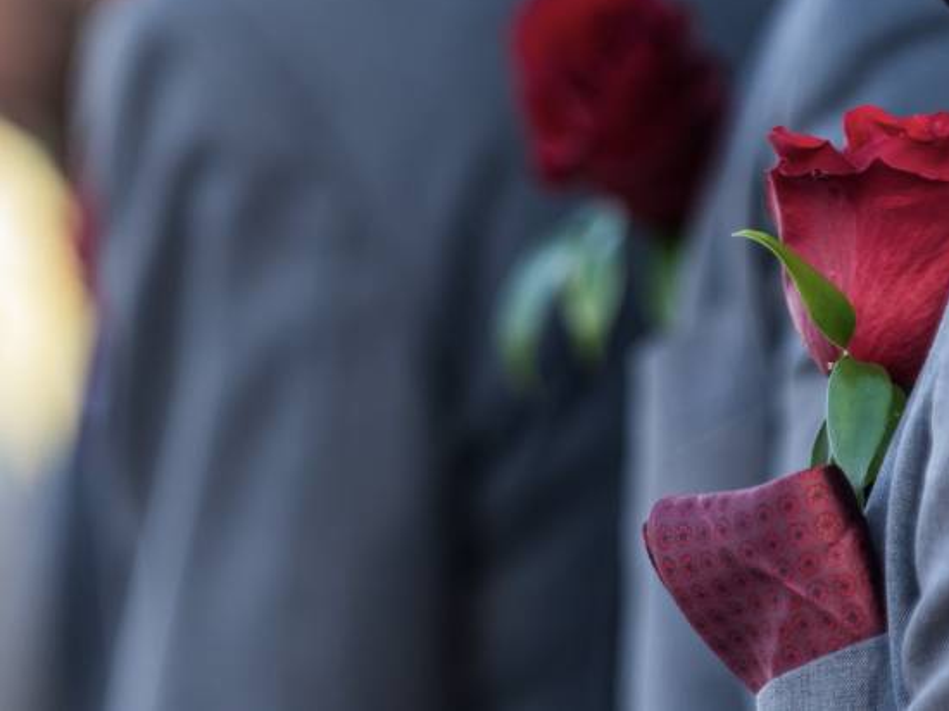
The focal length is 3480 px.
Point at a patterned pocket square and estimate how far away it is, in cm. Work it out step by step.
Location: (770, 570)
Edges: (646, 539), (879, 599)
Span in the image = √((879 - 646)² + (599 - 539)²) = 241 px
Physical span ≈ 5.3 cm
Depth = focal length · physical span / span in the image = 3480 · 5.3 / 241 = 76.5 cm
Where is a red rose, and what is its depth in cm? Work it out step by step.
Location: (886, 225)
Edges: (854, 356), (910, 118)
Span in the image = √((910 - 854)² + (356 - 118)²) = 244 px
Physical span ≈ 5.6 cm
Depth = focal length · physical span / span in the image = 3480 · 5.6 / 244 = 79.9 cm
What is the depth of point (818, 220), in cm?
79.8
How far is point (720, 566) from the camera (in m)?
0.774
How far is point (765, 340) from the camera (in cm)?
107.9
